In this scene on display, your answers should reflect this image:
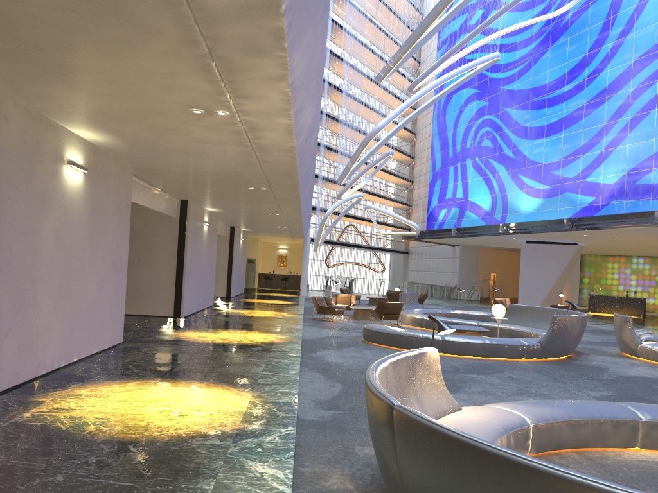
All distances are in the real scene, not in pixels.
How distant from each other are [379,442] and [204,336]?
1005 cm

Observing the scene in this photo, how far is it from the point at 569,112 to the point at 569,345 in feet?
68.2

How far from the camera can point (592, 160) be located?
27.7 meters

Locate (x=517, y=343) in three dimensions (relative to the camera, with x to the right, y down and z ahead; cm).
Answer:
(393, 161, 1188)

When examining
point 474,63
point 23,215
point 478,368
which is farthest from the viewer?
point 474,63

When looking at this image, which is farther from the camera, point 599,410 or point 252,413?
point 252,413

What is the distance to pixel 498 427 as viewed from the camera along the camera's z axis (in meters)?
4.99

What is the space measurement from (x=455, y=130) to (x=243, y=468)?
124ft

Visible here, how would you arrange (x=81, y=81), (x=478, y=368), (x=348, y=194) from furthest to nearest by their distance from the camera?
(x=348, y=194)
(x=478, y=368)
(x=81, y=81)

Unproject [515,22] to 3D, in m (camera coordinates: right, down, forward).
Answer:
(11.13, -14.61, 34.09)

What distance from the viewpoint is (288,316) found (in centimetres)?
1927

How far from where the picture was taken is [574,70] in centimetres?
2921

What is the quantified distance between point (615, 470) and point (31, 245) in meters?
7.02

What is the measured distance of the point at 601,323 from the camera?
24.6m

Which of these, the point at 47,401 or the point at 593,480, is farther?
the point at 47,401

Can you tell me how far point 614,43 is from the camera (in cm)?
2681

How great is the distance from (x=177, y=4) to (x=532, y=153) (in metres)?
30.9

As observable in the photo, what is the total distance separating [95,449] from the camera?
4.95 m

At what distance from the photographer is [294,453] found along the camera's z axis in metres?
5.14

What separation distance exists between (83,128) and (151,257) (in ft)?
28.9

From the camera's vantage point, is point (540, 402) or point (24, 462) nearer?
point (24, 462)

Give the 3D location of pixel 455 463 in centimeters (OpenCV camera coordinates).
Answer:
(56, 88, 253)

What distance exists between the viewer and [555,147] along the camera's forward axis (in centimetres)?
3017
